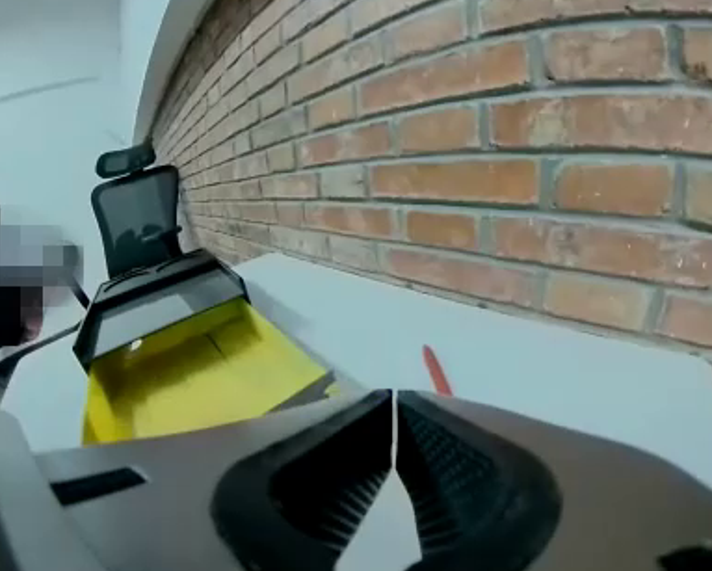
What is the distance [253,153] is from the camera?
2.002 ft

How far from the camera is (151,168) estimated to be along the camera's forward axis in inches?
47.46

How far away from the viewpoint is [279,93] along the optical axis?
1.504 feet

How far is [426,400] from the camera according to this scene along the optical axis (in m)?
0.10

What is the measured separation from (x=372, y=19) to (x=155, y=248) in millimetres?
1413

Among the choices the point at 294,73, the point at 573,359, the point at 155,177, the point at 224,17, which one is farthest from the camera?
the point at 155,177

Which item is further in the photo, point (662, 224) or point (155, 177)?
point (155, 177)

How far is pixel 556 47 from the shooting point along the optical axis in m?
0.15

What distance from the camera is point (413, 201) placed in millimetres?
339

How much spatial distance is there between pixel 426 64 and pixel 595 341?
0.35 metres

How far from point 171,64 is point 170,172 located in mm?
541

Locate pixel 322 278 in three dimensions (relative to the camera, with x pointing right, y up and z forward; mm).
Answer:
(-60, 13, 505)

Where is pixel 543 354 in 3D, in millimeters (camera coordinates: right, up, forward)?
(178, -71, 234)

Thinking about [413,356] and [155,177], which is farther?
[155,177]

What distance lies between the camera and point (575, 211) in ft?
0.67

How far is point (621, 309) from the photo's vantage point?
0.20m

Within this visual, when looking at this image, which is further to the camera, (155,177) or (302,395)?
(155,177)

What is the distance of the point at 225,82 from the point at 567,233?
82.7 centimetres

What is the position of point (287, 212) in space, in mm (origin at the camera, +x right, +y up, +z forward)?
(-149, 152, 586)

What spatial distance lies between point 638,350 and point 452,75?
13.54 inches

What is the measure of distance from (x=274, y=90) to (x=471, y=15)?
1.332 feet

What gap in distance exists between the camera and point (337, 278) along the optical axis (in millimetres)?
492

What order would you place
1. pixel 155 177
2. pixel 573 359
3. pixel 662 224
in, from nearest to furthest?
pixel 662 224 → pixel 573 359 → pixel 155 177
